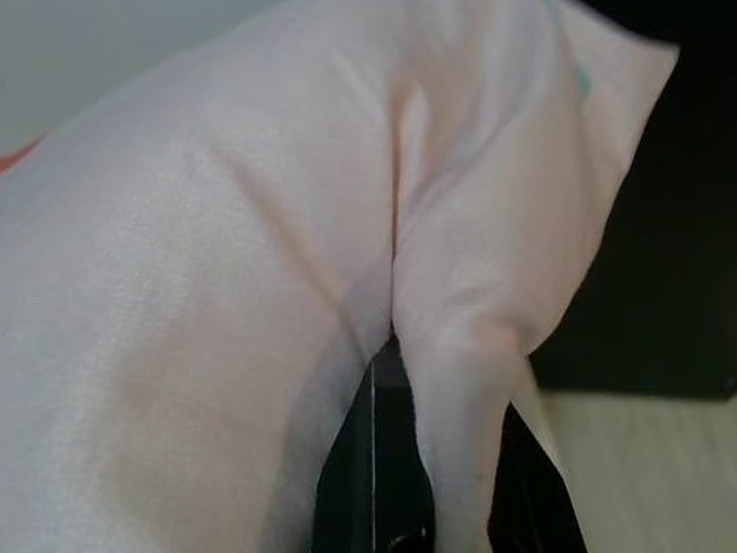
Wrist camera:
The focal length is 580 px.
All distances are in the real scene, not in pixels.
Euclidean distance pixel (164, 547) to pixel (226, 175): 5.9 cm
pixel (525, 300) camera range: 8.9 cm
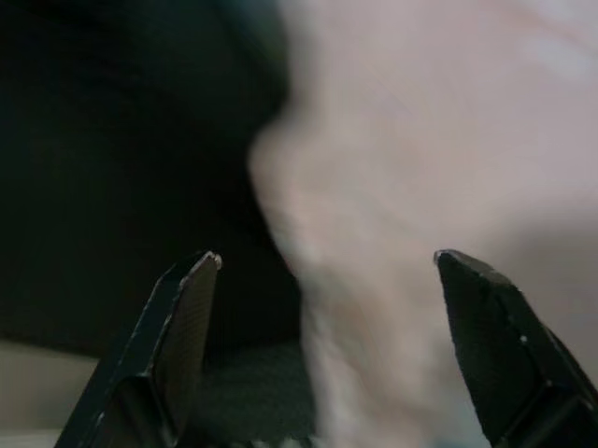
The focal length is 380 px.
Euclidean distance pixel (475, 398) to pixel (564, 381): 2.7 cm
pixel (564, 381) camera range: 6.5 cm
